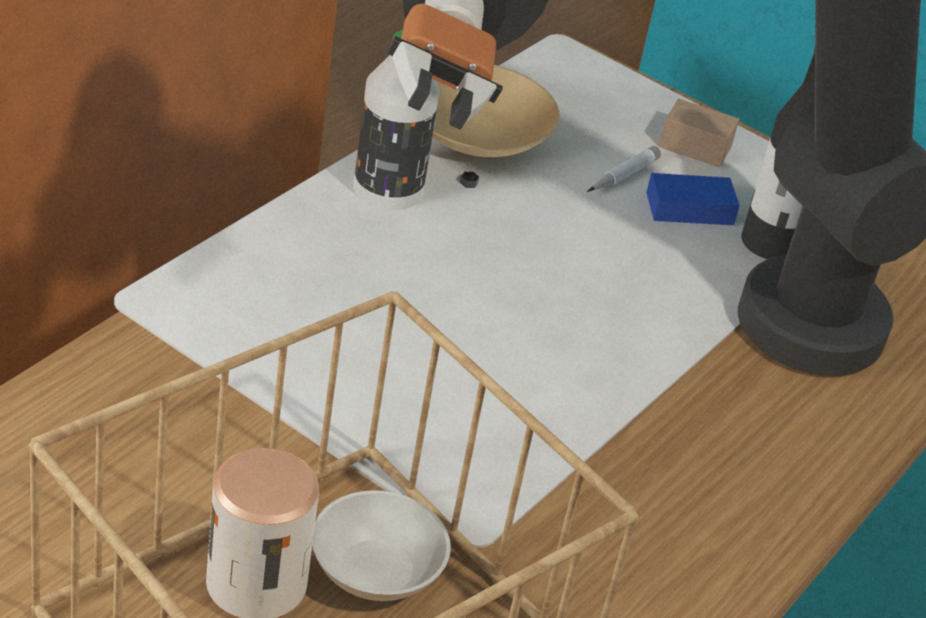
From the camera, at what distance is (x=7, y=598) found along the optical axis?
132.3 cm

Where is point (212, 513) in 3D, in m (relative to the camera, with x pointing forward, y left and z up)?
(1.299, 0.177, -0.144)

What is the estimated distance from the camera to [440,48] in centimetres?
132.1

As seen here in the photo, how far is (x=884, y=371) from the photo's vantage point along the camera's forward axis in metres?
1.660

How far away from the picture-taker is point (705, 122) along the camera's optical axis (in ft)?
6.113

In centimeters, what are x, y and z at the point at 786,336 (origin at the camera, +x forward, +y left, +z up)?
(162.3, -28.5, -2.5)

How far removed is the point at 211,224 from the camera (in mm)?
2252

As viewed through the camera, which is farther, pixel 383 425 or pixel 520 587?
pixel 383 425

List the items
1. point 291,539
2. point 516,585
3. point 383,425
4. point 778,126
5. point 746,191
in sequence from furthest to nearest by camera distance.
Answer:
point 746,191, point 778,126, point 383,425, point 291,539, point 516,585

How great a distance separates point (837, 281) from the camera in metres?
1.603

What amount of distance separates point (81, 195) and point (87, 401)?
565 millimetres

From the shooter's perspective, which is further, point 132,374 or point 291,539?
point 132,374

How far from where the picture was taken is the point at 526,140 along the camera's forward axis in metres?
1.843

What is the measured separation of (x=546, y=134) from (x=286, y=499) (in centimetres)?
64.3

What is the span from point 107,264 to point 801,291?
85.7 centimetres

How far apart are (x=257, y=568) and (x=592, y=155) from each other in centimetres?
70.8

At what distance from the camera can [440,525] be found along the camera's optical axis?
1.390 meters
